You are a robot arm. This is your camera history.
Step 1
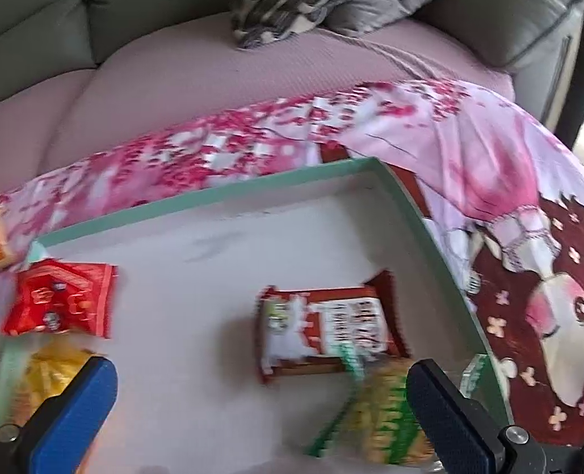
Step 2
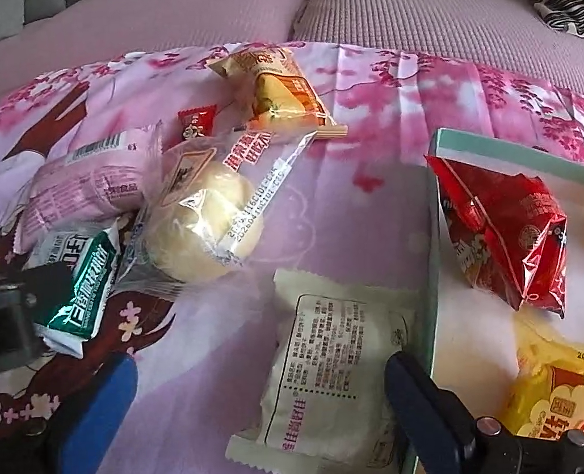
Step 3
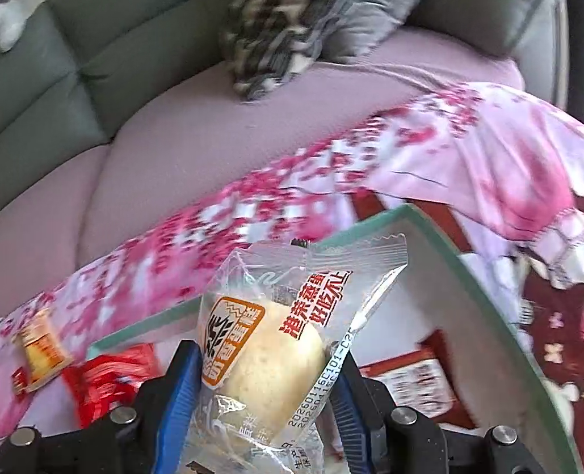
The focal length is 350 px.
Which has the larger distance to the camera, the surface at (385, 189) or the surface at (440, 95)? The surface at (440, 95).
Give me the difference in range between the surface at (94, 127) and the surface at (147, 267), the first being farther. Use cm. About 49.0 centimeters.
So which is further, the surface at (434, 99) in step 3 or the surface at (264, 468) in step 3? The surface at (434, 99) in step 3.
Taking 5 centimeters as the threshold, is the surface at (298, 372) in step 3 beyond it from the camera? Yes.
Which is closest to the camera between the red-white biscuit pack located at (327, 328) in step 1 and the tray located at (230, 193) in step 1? The red-white biscuit pack.
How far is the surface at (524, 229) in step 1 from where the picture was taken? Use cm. About 22.8 centimeters.
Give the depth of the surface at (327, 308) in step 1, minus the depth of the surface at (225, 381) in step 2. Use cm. 4.5 centimeters.
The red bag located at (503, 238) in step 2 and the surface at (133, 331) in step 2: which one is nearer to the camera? The red bag located at (503, 238) in step 2.
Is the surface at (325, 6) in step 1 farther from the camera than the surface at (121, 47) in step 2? Yes.
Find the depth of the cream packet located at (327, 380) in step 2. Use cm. About 11.3 centimeters.
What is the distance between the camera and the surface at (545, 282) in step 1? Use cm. About 19.7 centimeters.
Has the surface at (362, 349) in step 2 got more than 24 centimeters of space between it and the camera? No.
